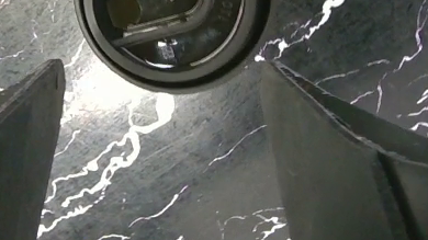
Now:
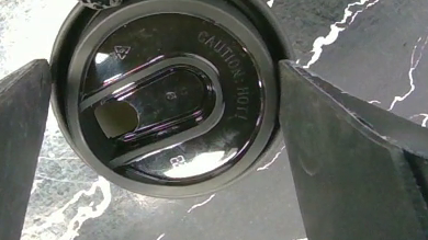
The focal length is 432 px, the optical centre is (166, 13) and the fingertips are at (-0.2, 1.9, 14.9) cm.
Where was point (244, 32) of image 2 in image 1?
out of view
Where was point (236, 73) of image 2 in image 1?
out of view
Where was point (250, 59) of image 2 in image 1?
out of view
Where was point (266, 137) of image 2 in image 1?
[242, 39]
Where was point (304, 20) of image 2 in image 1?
out of view
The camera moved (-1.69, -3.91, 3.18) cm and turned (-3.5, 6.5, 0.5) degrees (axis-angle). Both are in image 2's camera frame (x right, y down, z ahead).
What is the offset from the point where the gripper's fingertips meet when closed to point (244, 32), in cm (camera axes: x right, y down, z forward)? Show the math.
Match in image 1: out of view, so can't triangulate
Estimated depth ≈ 13.7 cm
Right of the camera = (x - centre x) * depth / focal length = (244 - 166) * 13.7 / 432 = 2.5 cm
Down from the camera = (y - centre y) * depth / focal length = (32 - 13) * 13.7 / 432 = 0.6 cm
Offset = (right, down, depth) - fingertips = (2.5, 0.6, 13.7) - (-0.2, 1.9, 14.9) = (2.7, -1.3, -1.2) cm
Between the fingers? maybe
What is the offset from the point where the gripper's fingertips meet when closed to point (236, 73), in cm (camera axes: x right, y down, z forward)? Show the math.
Match in image 1: out of view, so can't triangulate
Estimated depth ≈ 14.1 cm
Right of the camera = (x - centre x) * depth / focal length = (236 - 166) * 14.1 / 432 = 2.3 cm
Down from the camera = (y - centre y) * depth / focal length = (73 - 13) * 14.1 / 432 = 2.0 cm
Offset = (right, down, depth) - fingertips = (2.3, 2.0, 14.1) - (-0.2, 1.9, 14.9) = (2.5, 0.1, -0.8) cm
Between the fingers? maybe
